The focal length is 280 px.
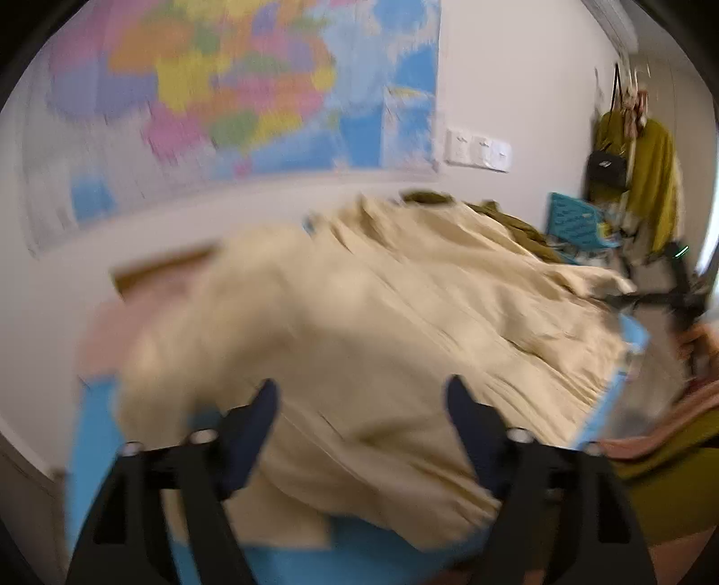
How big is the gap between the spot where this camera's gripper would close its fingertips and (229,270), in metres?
0.247

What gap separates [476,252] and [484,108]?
1.491 ft

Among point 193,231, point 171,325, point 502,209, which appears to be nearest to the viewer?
point 171,325

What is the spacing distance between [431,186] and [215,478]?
691 mm

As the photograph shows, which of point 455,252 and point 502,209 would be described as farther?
point 502,209

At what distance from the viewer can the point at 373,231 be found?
0.532 metres

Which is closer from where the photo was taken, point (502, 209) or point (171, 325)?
point (171, 325)

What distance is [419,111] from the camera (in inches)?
19.38

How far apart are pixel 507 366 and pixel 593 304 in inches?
10.58

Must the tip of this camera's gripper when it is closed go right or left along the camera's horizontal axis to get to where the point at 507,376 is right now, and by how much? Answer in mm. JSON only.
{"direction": "right", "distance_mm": 156}

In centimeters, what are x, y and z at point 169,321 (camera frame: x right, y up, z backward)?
(-23.9, -1.4, -28.8)

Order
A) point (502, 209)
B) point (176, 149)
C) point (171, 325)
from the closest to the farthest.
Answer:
point (171, 325) < point (176, 149) < point (502, 209)

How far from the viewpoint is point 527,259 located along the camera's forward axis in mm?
416

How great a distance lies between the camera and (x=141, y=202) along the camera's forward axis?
384 mm

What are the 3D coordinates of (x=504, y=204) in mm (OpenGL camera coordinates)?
(451, 327, -728)

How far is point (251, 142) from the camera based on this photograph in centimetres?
42.1

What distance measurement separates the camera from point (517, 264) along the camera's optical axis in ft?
1.339

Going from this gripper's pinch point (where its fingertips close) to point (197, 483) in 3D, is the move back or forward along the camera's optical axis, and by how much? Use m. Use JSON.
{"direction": "back", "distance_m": 0.079}

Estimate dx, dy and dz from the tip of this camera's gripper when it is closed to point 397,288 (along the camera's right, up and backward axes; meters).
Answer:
(0.054, 0.066, -0.262)

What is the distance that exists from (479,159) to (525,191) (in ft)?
0.839

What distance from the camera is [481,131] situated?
0.565 metres

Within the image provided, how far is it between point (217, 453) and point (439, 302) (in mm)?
339

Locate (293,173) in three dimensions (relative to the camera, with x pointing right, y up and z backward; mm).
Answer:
(-130, 270, -488)

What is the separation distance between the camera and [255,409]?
8.5 centimetres

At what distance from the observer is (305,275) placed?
322 millimetres

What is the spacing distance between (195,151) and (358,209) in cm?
35.9

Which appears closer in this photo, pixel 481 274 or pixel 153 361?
pixel 153 361
